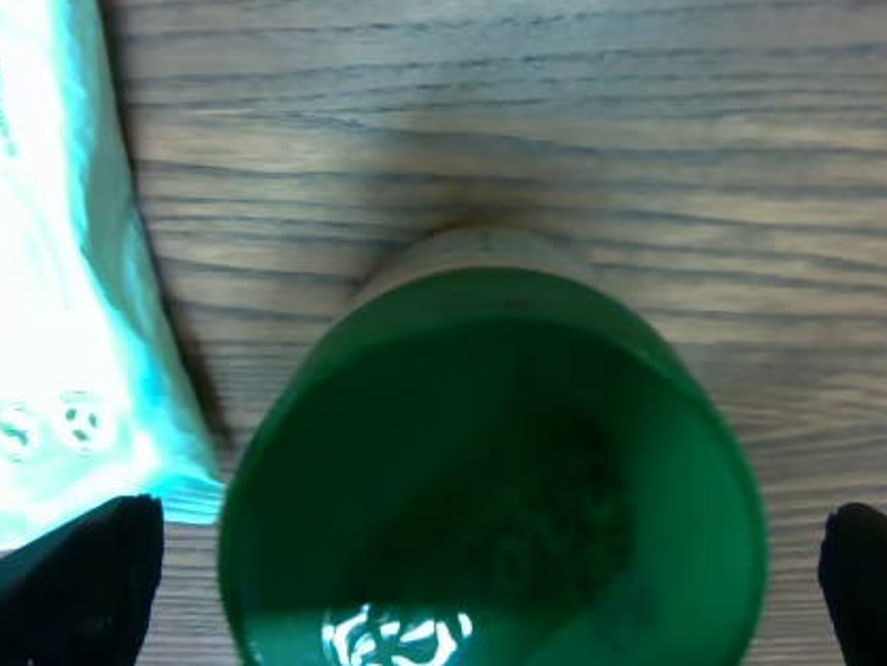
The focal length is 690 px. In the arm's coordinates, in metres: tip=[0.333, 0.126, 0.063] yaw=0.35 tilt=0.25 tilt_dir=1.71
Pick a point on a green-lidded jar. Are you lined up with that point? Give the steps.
Green-lidded jar: at (471, 426)
Going straight down, the gripper lands at: (494, 536)
Gap right in the picture: about -0.003 m
Gap up in the picture: about 0.022 m
Picture right, in the arm's axes = (cos(yaw), sin(yaw)) = (cos(0.35), sin(0.35)) = (0.939, 0.343)
Picture up, in the arm's axes = (-sin(yaw), cos(yaw)) = (-0.343, 0.939)
Move = gap right * picture right + gap up * picture up = -0.003 * (0.939, 0.343) + 0.022 * (-0.343, 0.939) = (-0.010, 0.020) m
Target = tip + move = (0.333, 0.126) + (-0.010, 0.020) = (0.323, 0.146) m
Distance to move = sqrt((-0.010)^2 + 0.020^2) = 0.022 m
Lined up (within 0.02 m)? 0.022 >= 0.02, so no
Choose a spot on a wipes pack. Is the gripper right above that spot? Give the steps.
Wipes pack: at (13, 411)
Going straight down, the gripper lands at: (494, 536)
Gap right in the picture: about -0.098 m
Gap up in the picture: about 0.000 m
Picture right, in the arm's axes = (cos(yaw), sin(yaw)) = (cos(0.35), sin(0.35)) = (0.939, 0.343)
Picture up, in the arm's axes = (-sin(yaw), cos(yaw)) = (-0.343, 0.939)
Move = gap right * picture right + gap up * picture up = -0.098 * (0.939, 0.343) + 0.000 * (-0.343, 0.939) = (-0.092, -0.034) m
Target = tip + move = (0.333, 0.126) + (-0.092, -0.034) = (0.241, 0.092) m
Distance to move = sqrt((-0.092)^2 + (-0.034)^2) = 0.098 m
Lined up (within 0.02 m)? 0.098 >= 0.02, so no
